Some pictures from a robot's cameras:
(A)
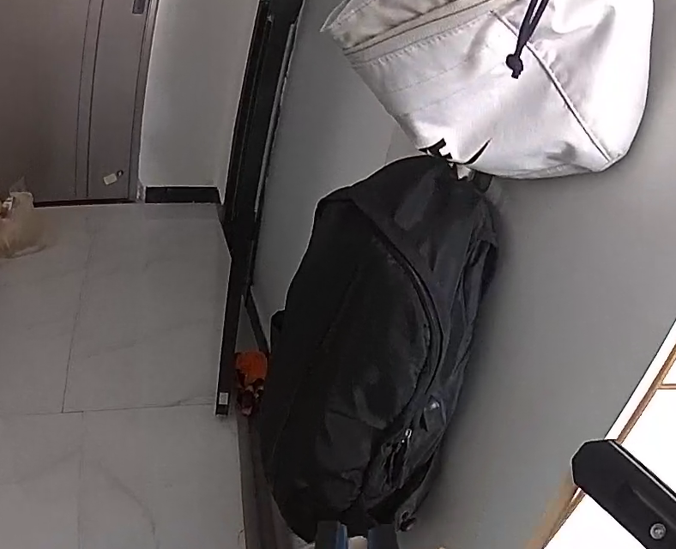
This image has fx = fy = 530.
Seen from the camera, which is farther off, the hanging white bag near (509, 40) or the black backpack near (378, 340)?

The black backpack is deeper.

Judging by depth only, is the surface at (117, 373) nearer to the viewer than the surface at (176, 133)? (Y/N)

Y.

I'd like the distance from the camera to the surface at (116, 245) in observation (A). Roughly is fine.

About 1.9 metres.

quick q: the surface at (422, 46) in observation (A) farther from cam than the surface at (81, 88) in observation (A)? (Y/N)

N.

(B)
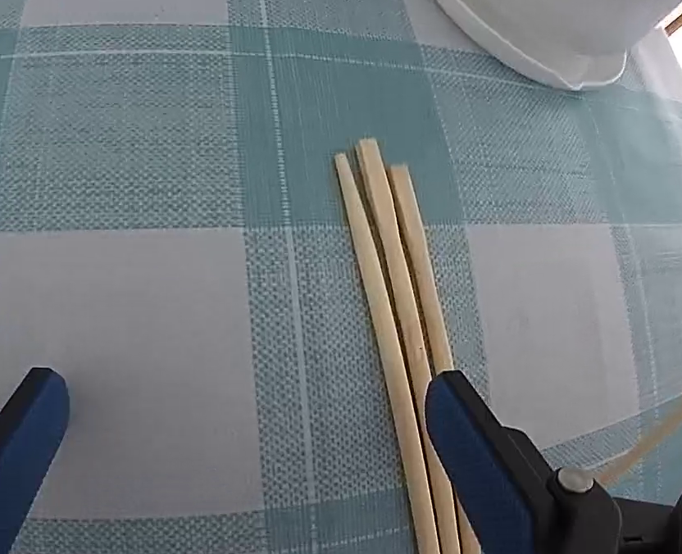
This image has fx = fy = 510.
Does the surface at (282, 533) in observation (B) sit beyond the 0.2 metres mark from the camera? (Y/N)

N.

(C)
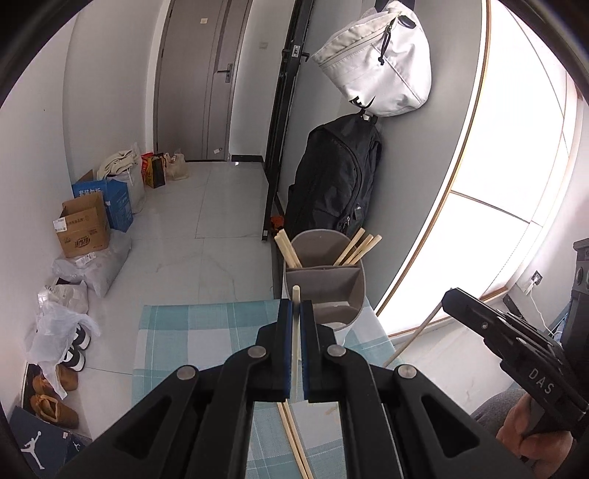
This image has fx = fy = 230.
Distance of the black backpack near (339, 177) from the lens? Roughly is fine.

That's 0.5 metres.

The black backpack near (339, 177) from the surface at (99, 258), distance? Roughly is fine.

Roughly 1.0 metres.

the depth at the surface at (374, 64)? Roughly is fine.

About 0.3 metres.

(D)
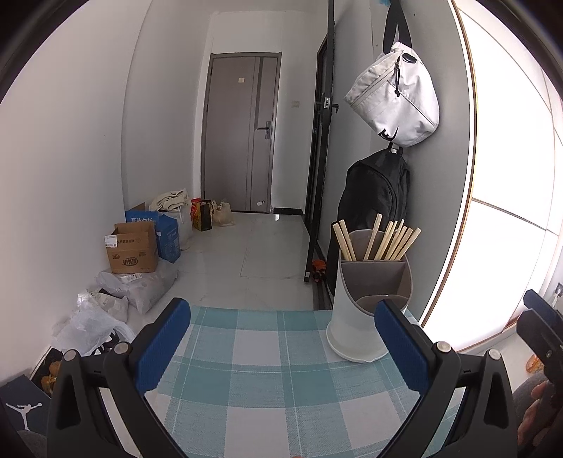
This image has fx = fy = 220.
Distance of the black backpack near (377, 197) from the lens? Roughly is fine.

0.5 metres.

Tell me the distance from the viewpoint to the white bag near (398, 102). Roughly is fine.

The camera is 0.4 metres from the white bag near (398, 102).

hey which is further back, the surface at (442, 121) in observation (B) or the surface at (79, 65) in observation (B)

I'd go with the surface at (442, 121) in observation (B).

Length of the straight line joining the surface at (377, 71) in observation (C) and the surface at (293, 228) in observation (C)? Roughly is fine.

About 0.5 metres, straight-line.

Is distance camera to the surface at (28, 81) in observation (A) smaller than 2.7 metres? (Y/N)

Y.

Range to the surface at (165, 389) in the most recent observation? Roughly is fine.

0.2 metres, roughly.

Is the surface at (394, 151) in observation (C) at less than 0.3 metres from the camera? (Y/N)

N.

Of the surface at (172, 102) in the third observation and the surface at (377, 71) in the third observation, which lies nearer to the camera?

That would be the surface at (377, 71) in the third observation.

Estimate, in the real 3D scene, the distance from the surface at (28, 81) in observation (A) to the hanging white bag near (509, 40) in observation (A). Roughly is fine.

They're about 2.3 metres apart.

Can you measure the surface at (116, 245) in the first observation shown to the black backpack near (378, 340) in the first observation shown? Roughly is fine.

It's about 1.7 metres.

